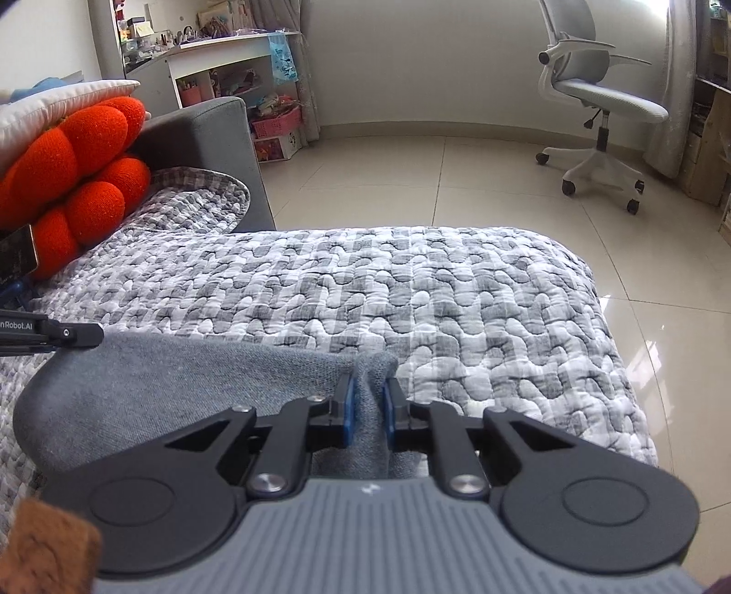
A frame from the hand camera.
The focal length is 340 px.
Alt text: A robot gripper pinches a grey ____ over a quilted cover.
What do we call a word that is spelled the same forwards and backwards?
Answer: A word spelled the same in both directions is called a palindrome.
Quick one: depth of the quilted bed at [457, 297]?
Answer: ~24 cm
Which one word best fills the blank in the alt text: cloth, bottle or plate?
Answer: Cloth
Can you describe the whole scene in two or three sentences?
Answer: Black gripper fingers hold a bunched part of a grey fabric item above a grey and white quilted surface, while another gripper holds the item at the left. Puffy red-orange cushions sit to the left. Behind are a shiny tiled floor, a white swivel chair and a cluttered white desk.
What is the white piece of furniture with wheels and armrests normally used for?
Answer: Sitting at a desk
